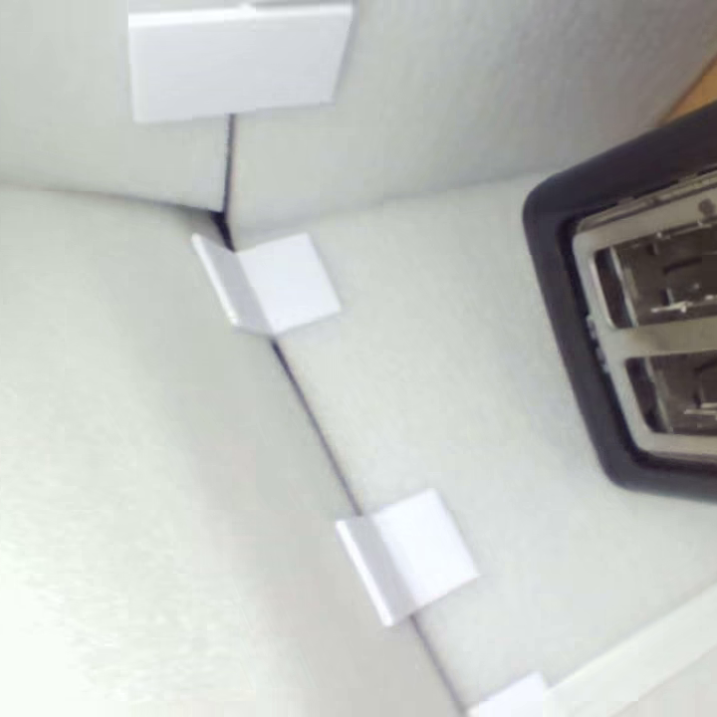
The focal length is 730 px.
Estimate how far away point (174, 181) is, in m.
0.489
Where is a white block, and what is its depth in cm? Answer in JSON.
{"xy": [223, 61], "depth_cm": 39.7}
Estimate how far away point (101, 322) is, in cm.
42.5
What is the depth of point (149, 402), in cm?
42.1
